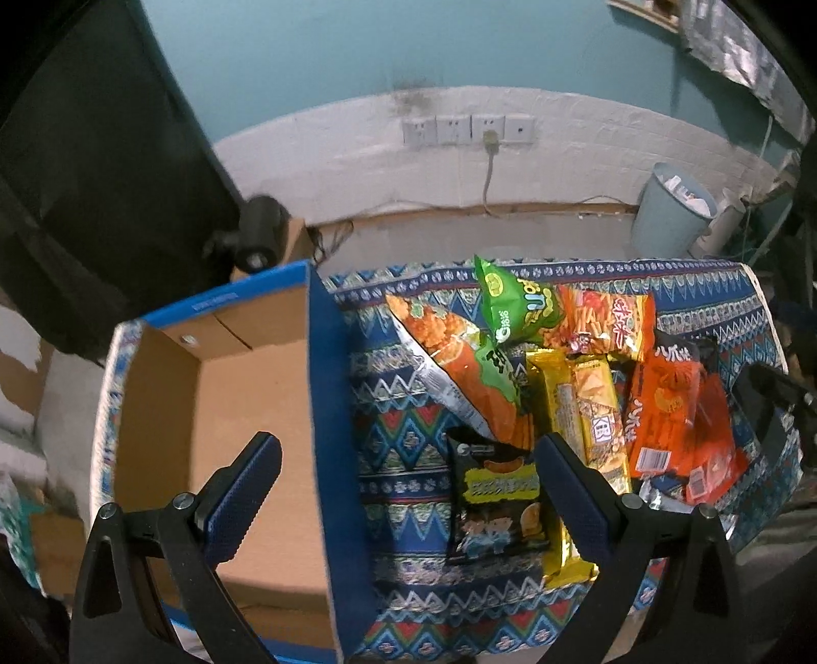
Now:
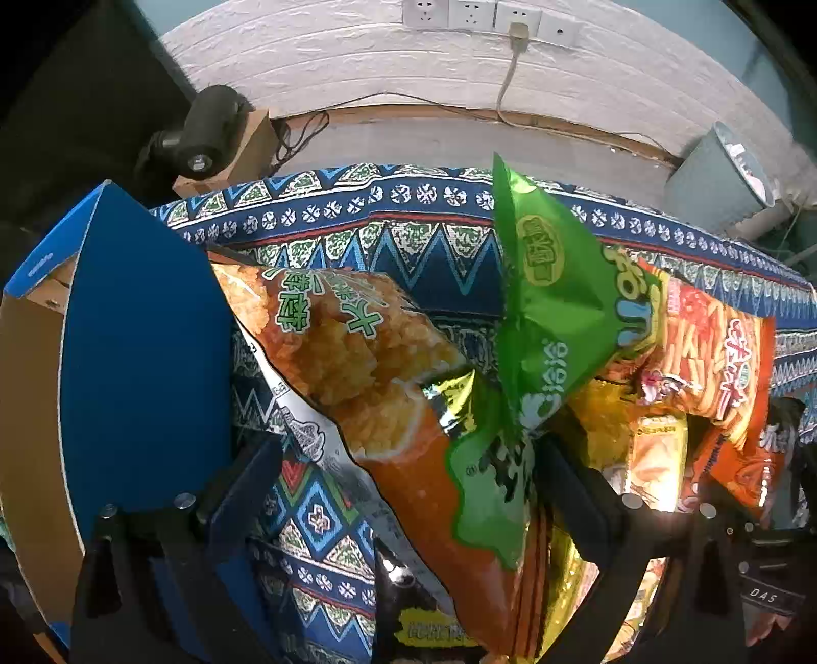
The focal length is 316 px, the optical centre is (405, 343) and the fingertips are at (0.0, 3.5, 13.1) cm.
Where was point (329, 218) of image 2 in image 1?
[400, 292]
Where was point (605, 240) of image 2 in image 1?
[541, 283]
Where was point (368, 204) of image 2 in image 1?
[421, 284]
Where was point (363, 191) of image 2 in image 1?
[417, 277]
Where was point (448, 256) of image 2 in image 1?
[462, 304]
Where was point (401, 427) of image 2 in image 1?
[456, 350]
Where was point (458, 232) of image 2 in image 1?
[465, 292]
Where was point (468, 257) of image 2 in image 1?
[471, 303]
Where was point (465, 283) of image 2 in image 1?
[472, 314]
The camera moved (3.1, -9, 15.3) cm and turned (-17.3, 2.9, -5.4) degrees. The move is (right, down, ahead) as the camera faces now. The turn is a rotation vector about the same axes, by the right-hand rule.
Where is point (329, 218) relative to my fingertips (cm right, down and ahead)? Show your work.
In image 1: (400, 292)
Lens distortion: too large to triangulate
Depth by eye ≈ 16.6 cm
Right of the camera ≈ -4.3 cm
Down from the camera ≈ -7.1 cm
From the fingertips = (right, down, depth) - fingertips = (-4.3, -7.1, 16.6) - (0.0, 3.5, 13.1) = (-4.3, -10.6, 3.5) cm
Would closing now pinch that exact spot? no
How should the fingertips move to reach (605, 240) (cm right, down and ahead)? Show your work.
In image 1: (541, 283)
Lens distortion: too large to triangulate
Depth by eye ≈ 15.4 cm
Right of the camera ≈ 12.0 cm
Down from the camera ≈ -6.1 cm
From the fingertips = (right, down, depth) - fingertips = (12.0, -6.1, 15.4) - (0.0, 3.5, 13.1) = (12.0, -9.6, 2.3) cm
Would closing now pinch that exact spot? no
